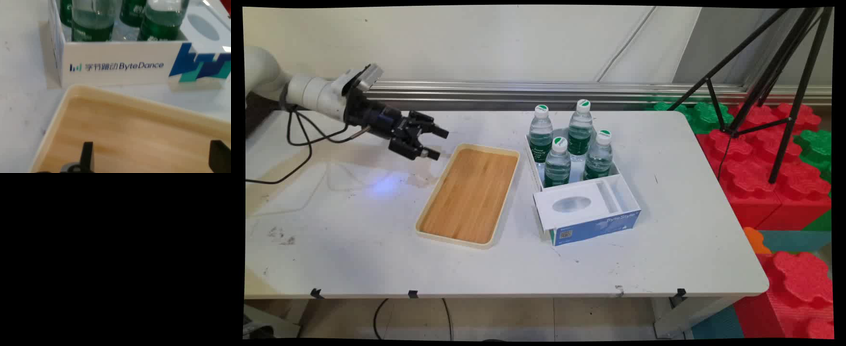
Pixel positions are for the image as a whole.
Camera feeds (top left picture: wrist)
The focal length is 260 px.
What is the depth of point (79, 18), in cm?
34.5
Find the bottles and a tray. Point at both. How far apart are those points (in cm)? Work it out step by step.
Bottles: at (93, 19), depth ≈ 34.1 cm
Tray: at (145, 137), depth ≈ 35.7 cm
Difference in the image plane ≈ 17.2 cm
Depth difference = 35.7 − 34.1 = 1.6 cm
Total distance = √(difference in the image plane² + depth difference²) = √(17.2² + 1.6²) = 17.3 cm
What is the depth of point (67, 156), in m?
0.321
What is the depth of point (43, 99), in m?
0.384
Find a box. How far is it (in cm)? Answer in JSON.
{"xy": [115, 64], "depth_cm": 39.5}
